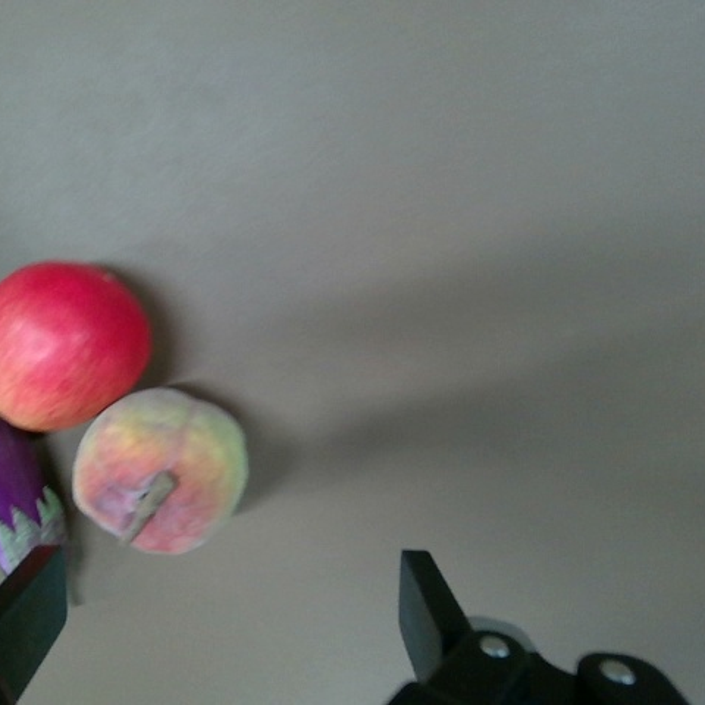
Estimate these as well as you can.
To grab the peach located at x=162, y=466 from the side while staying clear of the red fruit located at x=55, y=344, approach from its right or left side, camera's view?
right

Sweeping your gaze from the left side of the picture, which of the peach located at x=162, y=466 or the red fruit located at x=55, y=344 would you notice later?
the peach

